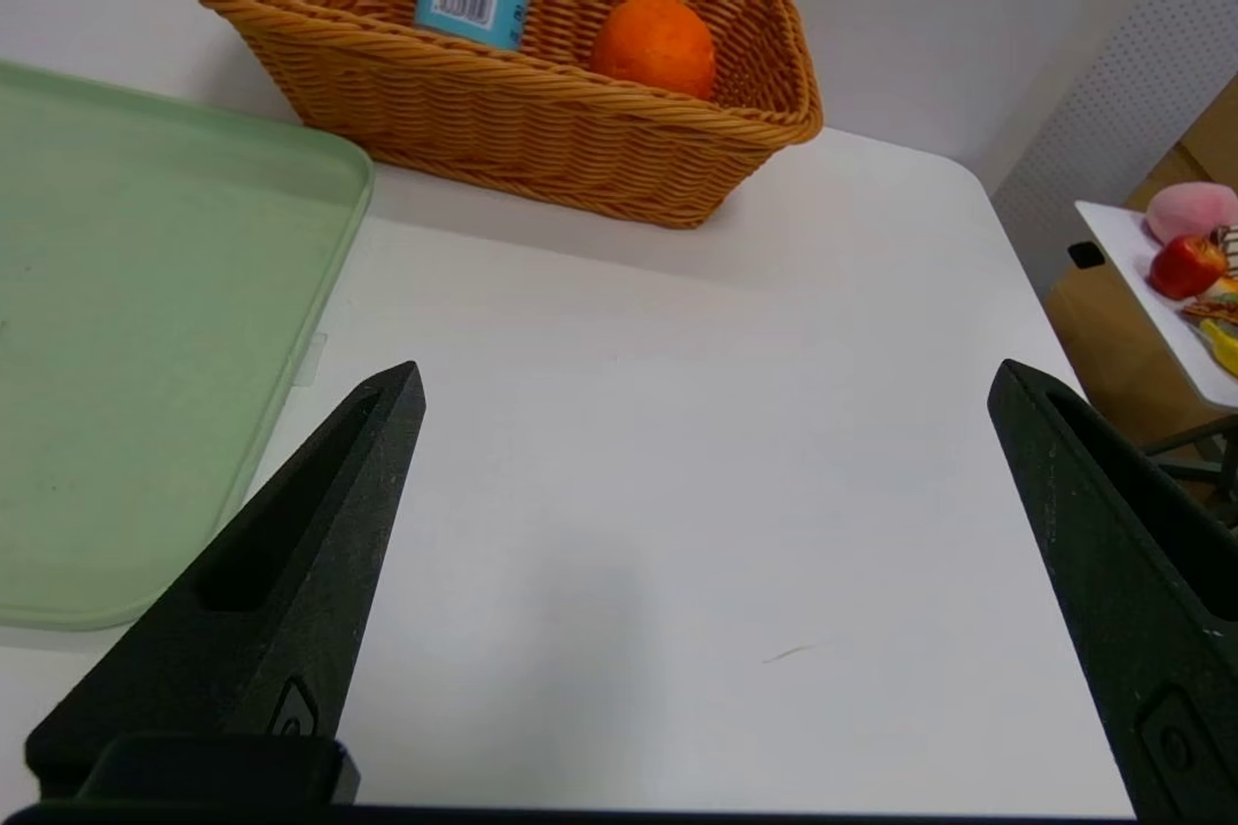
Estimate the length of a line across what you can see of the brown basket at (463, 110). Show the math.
Physical size ≈ 26.4 cm
Opposite edges: (298, 114), (821, 114)
Size in pixels = 821 - 298 = 523 px
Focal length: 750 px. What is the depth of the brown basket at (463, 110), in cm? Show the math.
Depth = focal length * physical size / size in pixels = 750 * 26.4 / 523 = 37.9 cm
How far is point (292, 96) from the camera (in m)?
0.369
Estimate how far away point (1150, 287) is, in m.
1.031
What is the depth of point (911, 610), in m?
0.302
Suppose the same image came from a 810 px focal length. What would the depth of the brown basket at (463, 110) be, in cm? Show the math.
Depth = focal length * physical size / size in pixels = 810 * 26.4 / 523 = 40.9 cm
